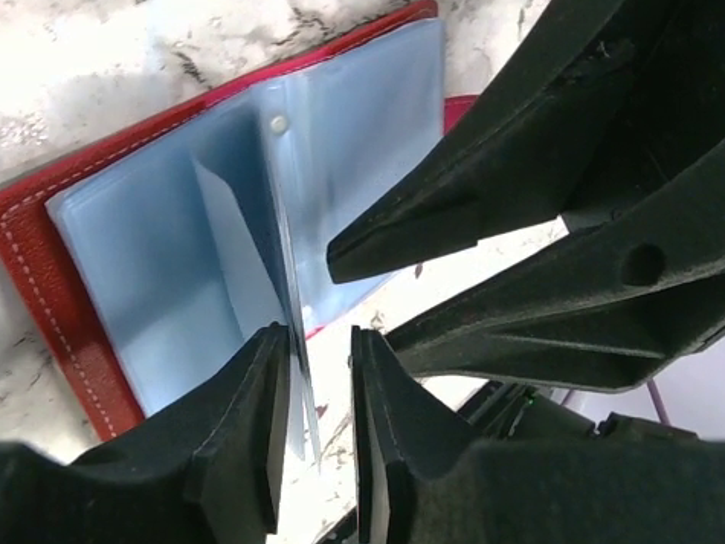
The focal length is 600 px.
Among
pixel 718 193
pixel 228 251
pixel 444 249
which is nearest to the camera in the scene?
pixel 718 193

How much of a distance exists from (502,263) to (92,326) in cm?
27.3

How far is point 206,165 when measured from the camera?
0.499ft

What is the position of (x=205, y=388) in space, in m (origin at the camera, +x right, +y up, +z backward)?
(-0.026, -0.020, -0.100)

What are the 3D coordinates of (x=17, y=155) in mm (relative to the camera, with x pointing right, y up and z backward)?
(-70, 24, -119)

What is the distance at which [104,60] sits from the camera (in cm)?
12.6

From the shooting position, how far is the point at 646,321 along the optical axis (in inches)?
6.01

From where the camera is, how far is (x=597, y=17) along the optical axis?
5.16 inches

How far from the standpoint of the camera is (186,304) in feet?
0.535

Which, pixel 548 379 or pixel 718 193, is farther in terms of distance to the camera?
pixel 548 379

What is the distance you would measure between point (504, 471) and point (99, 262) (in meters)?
0.120

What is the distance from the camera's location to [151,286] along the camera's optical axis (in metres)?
0.150

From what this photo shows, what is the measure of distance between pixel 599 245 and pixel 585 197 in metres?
0.062

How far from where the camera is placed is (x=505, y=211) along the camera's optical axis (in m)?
0.182

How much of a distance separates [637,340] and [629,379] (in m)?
0.020

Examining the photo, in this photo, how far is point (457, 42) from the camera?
0.234 meters

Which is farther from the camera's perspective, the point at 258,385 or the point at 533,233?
the point at 533,233

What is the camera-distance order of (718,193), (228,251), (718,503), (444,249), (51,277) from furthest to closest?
(444,249) > (228,251) > (51,277) > (718,193) > (718,503)

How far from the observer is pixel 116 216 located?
13.3cm

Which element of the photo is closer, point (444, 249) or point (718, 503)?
point (718, 503)

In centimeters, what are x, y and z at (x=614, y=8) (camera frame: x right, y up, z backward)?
(5.4, 5.6, -12.7)

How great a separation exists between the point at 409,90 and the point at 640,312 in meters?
0.101

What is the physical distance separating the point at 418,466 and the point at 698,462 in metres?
0.037
